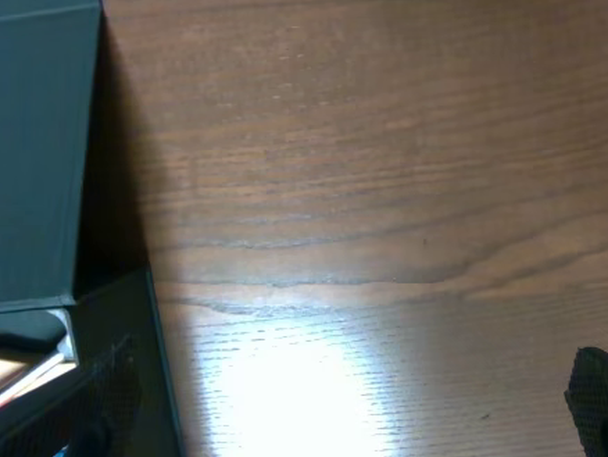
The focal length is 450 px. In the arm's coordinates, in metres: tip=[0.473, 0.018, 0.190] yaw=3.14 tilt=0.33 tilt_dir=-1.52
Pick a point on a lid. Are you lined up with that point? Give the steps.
Lid: at (4, 25)
Spot straight below the gripper: (358, 244)
Gap right in the picture: about -0.221 m
Gap up in the picture: about 0.137 m
Picture right, in the arm's axes = (cos(yaw), sin(yaw)) = (cos(3.14), sin(3.14)) = (-1.000, 0.002)
Picture up, in the arm's axes = (-sin(yaw), cos(yaw)) = (-0.002, -1.000)
Move = gap right * picture right + gap up * picture up = -0.221 * (-1.000, 0.002) + 0.137 * (-0.002, -1.000) = (0.221, -0.137) m
New position = tip + move = (0.473, 0.018) + (0.221, -0.137) = (0.694, -0.119) m
Length of the move = sqrt(0.221^2 + (-0.137)^2) = 0.260 m
Lined up (within 0.02 m)? 0.260 >= 0.02, so no
